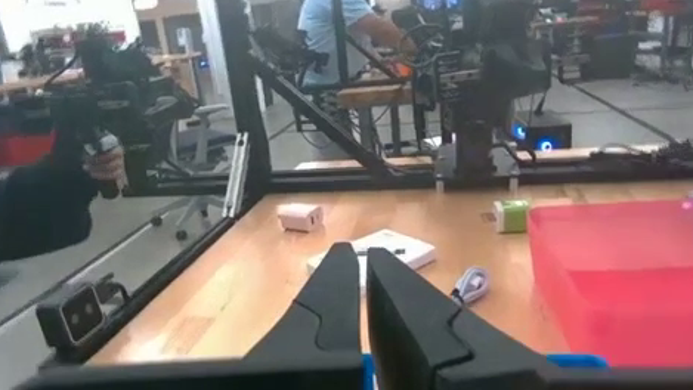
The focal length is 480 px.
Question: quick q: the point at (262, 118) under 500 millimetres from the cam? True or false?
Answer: False

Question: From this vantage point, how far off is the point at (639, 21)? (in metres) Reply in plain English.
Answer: Relative to the camera, the point at (639, 21) sits at a depth of 3.650 metres.

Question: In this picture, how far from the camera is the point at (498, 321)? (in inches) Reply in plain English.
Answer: Looking through the camera, the point at (498, 321) is about 16.5 inches away.

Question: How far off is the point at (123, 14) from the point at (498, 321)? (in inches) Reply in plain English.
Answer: The point at (498, 321) and the point at (123, 14) are 163.6 inches apart.

